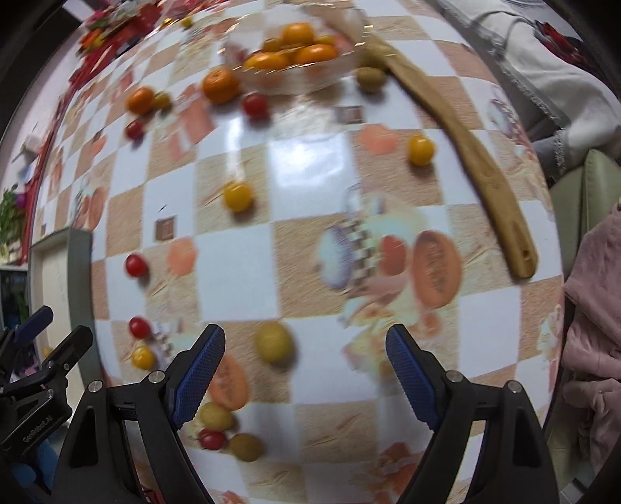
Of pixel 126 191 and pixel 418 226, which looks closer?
pixel 418 226

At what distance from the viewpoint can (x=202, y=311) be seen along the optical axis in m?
0.17

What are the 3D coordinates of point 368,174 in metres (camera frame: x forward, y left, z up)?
(0.155, -0.045, 0.063)

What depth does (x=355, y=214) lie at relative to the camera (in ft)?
0.51

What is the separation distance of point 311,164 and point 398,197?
66 millimetres

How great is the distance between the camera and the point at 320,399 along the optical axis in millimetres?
152

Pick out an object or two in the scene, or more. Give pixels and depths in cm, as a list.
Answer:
- yellow-green fruit (274, 342): 13.6 cm

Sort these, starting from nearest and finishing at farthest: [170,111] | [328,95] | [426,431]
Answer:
[426,431]
[328,95]
[170,111]

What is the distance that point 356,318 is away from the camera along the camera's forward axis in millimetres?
151

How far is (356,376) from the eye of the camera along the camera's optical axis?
14.9 cm

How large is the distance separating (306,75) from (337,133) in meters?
0.05

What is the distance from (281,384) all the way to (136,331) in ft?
0.43

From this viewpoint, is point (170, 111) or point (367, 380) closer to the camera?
point (367, 380)

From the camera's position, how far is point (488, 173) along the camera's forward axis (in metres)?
0.13

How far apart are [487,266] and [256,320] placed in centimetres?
17.3

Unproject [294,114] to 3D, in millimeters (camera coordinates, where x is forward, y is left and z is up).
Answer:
(166, 8, 122)

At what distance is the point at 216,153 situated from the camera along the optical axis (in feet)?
0.57

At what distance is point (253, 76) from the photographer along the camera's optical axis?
0.420 feet
